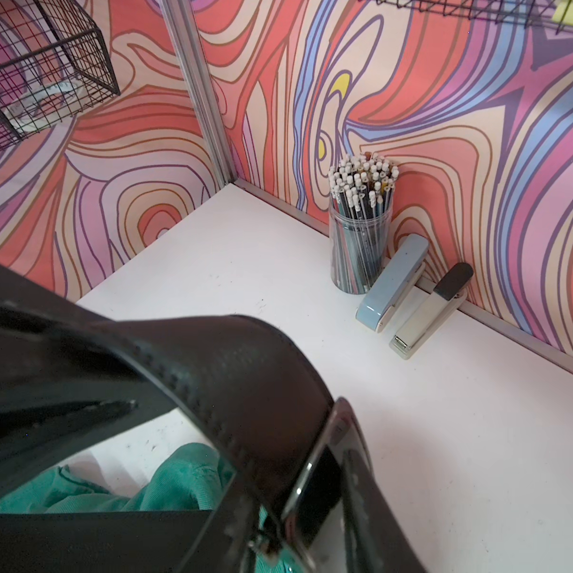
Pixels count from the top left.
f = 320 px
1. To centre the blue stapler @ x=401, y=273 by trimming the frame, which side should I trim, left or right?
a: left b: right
a: left
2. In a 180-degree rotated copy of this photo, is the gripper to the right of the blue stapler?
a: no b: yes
b: yes
